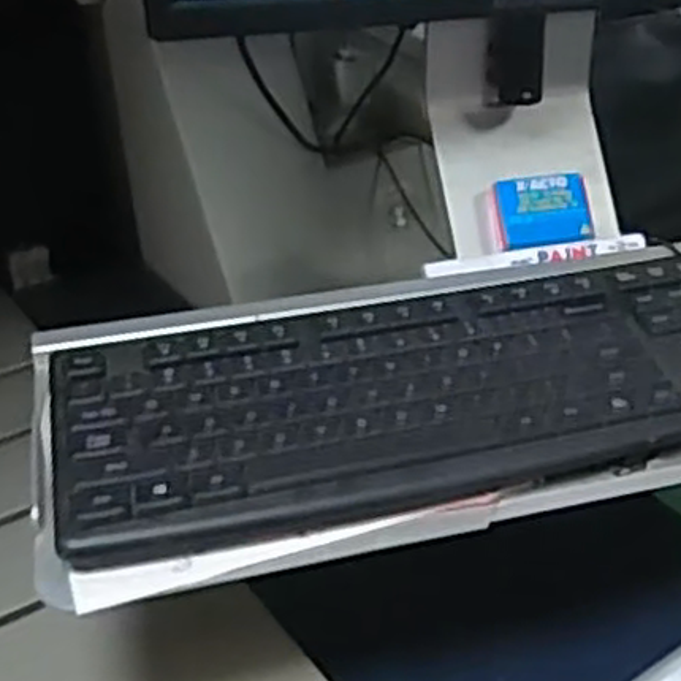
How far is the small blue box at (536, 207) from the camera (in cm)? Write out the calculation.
Edges: (491, 218), (590, 206)
Real size ≈ 6.2 cm
Apparent size = sqrt((590 - 491)^2 + (218 - 206)^2) = 100 px
Focal length ≈ 1070 px
Depth = focal length * real size / apparent size = 1070 * 6.2 / 100 = 66.3 cm
